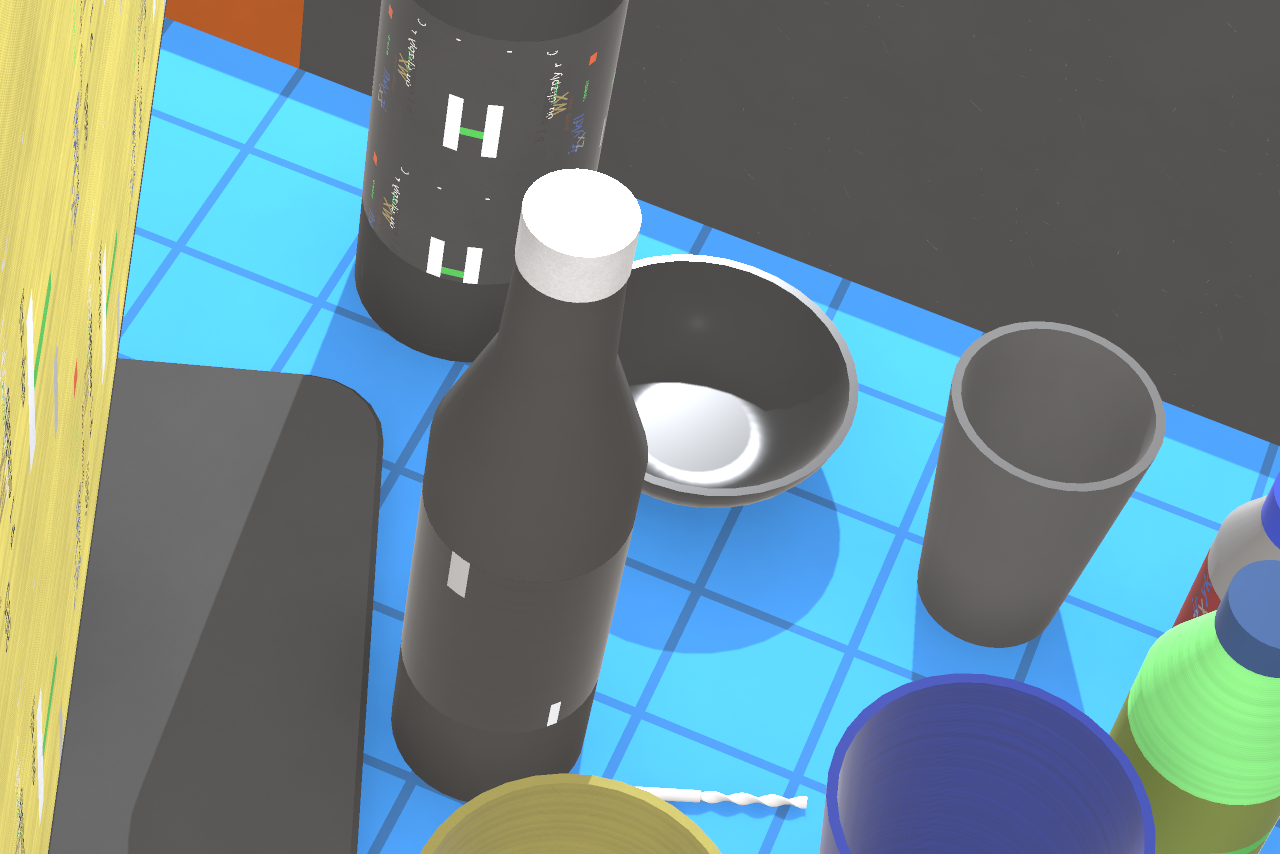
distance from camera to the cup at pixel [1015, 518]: 0.914 m
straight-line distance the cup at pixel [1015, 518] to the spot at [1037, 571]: 0.030 m
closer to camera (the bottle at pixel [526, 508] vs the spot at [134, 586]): the bottle at pixel [526, 508]
